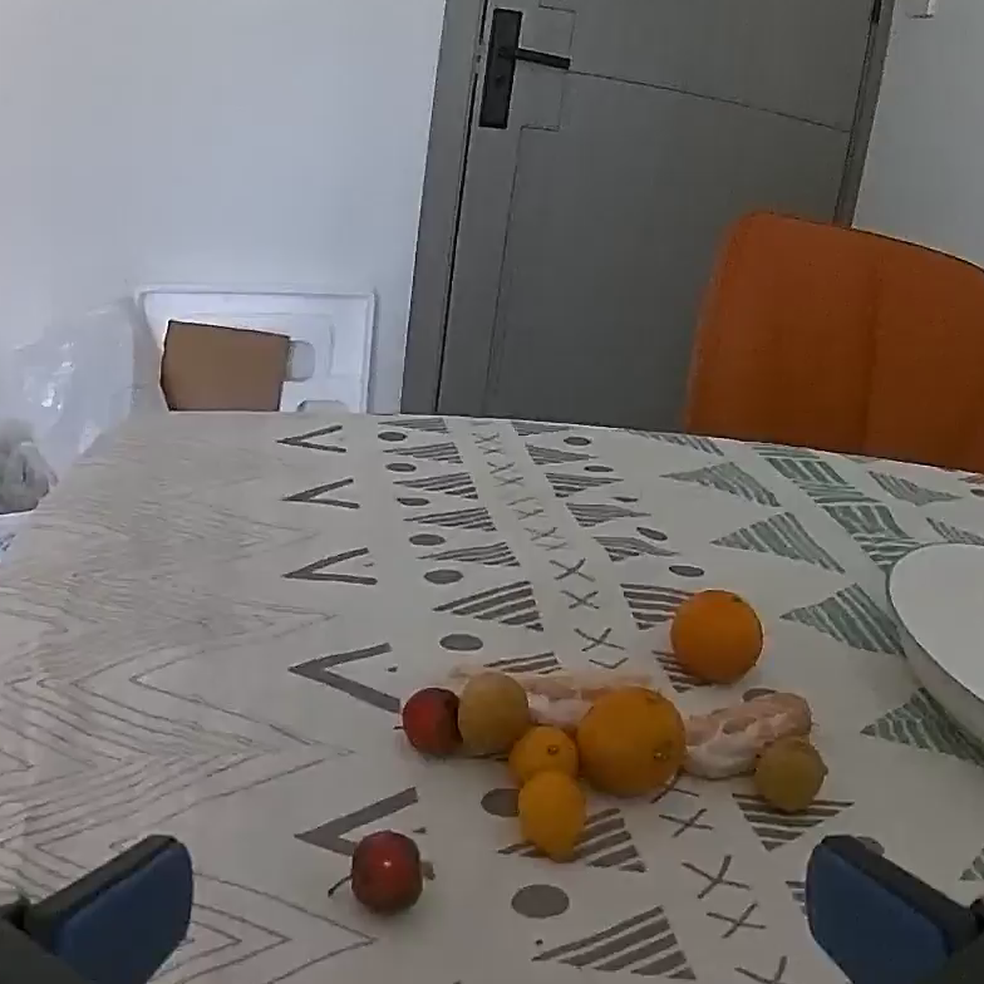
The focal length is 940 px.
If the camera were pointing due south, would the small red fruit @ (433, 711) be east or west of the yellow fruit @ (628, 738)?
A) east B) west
A

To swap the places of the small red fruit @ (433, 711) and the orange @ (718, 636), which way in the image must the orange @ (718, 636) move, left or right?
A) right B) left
B

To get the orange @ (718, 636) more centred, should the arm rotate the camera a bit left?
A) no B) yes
A

